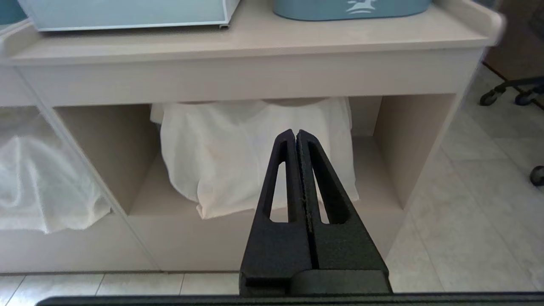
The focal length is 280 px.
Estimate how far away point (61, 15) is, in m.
0.515
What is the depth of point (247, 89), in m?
0.525
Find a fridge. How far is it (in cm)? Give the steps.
Position in the image: (128, 13)
Endpoints: (27, 16), (231, 16)
Apparent span = 231 - 27 = 204 px
Actual span ≈ 38.0 cm
Depth = focal length · actual span / apparent span = 280 · 38.0 / 204 = 52.2 cm
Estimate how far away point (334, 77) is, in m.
0.505
